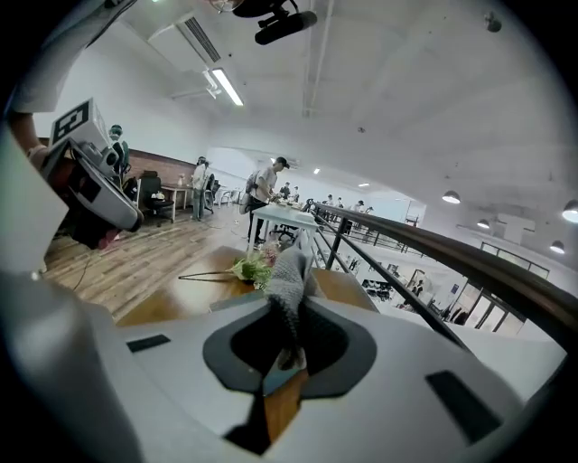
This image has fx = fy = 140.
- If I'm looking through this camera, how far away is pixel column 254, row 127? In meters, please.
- Approximately 3.20 meters.
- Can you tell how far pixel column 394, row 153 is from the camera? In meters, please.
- Its depth is about 2.91 meters.
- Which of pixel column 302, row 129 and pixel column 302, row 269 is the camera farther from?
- Pixel column 302, row 129, by depth.
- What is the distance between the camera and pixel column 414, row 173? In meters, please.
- 3.01 meters, roughly.
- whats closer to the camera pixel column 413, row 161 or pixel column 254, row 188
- Pixel column 254, row 188 is nearer the lens.
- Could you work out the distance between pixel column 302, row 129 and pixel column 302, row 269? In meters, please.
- Approximately 4.01 meters.
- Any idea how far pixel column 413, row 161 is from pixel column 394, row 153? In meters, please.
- They're about 0.66 meters apart.
